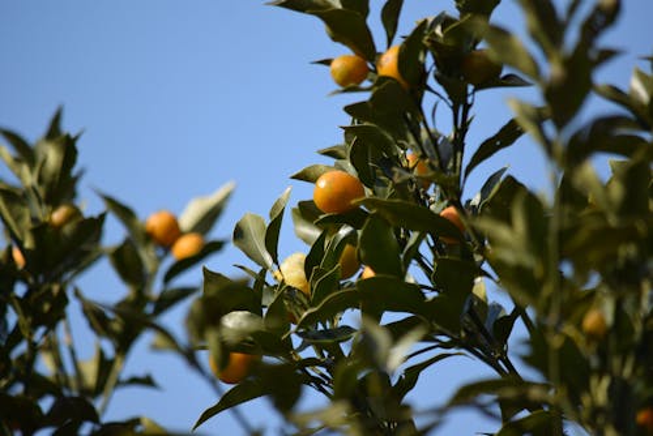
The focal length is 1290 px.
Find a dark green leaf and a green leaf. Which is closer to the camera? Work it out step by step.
Dark green leaf: at (276, 225), depth ~ 90.9 cm
Green leaf: at (412, 217), depth ~ 79.6 cm
Compare the depths: 79.6 < 90.9
Answer: green leaf
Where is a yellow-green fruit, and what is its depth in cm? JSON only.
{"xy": [295, 272], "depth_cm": 91.2}
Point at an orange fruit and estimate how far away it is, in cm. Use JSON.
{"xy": [337, 192], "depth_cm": 88.7}
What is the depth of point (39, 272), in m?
0.759
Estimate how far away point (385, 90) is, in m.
0.802
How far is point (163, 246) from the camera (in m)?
0.736
